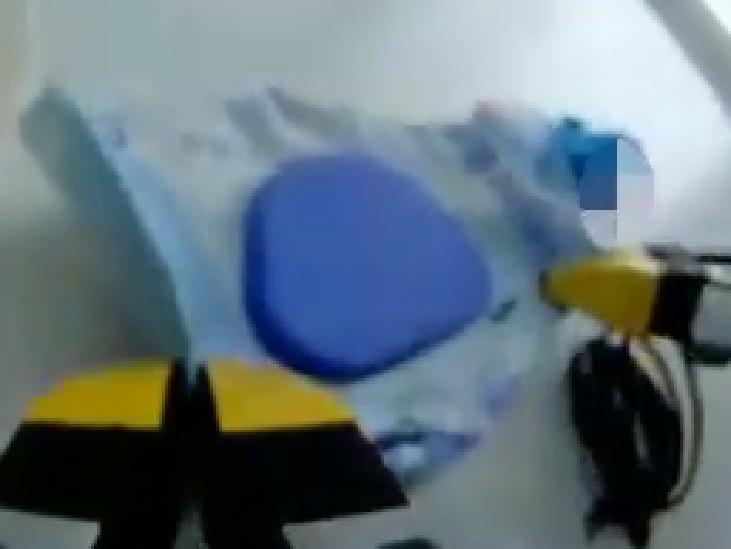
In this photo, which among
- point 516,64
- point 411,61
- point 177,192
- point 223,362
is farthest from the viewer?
point 516,64

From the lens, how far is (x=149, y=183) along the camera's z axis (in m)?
0.133

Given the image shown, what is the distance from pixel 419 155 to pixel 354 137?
37 mm

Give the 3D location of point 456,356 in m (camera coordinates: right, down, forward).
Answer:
(0.031, 0.028, 0.200)

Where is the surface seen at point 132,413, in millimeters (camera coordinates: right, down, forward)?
(-36, 24, 93)

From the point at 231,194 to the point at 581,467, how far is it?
215 millimetres

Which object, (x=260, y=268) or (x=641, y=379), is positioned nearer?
(x=260, y=268)

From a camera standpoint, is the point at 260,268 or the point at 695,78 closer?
the point at 260,268

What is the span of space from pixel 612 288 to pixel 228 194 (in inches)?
6.28

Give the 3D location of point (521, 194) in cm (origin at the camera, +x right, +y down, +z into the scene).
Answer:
(7.0, -3.1, 26.2)

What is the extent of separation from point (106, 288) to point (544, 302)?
0.578ft

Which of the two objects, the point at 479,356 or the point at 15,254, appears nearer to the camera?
the point at 15,254

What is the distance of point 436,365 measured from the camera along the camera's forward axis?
19.1cm

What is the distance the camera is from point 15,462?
0.246 feet

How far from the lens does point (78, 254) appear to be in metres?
0.159

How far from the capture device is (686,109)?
98.7cm

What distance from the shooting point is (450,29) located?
0.428 metres

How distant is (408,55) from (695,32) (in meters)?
2.269

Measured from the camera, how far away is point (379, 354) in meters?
0.161

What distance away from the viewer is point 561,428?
0.271 metres

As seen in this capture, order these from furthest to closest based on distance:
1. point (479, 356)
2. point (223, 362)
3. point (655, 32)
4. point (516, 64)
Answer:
point (655, 32)
point (516, 64)
point (479, 356)
point (223, 362)

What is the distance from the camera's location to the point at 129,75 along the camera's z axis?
0.203 meters

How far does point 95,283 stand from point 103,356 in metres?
0.023
